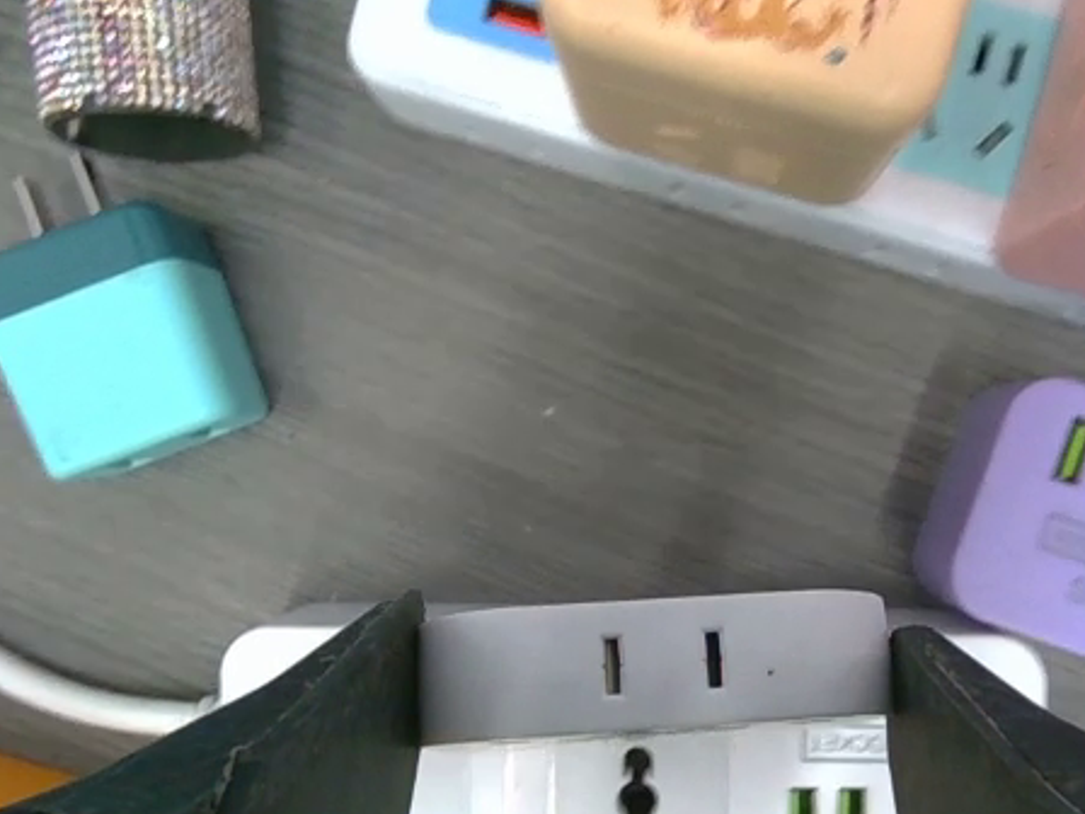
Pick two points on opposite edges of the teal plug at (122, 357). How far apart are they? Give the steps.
Physical size ~ 4.7 cm
Opposite edges: (72, 222), (159, 458)
Apparent size = sqrt((159 - 72)**2 + (458 - 222)**2) = 252 px
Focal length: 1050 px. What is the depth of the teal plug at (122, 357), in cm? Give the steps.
Distance from the camera = focal length * physical size / apparent size = 1050 * 4.7 / 252 = 19.6 cm
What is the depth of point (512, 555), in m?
0.228
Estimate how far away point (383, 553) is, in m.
0.228
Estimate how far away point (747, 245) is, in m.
0.224
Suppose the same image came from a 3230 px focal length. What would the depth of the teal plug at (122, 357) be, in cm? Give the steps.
Distance from the camera = focal length * physical size / apparent size = 3230 * 4.7 / 252 = 60.2 cm
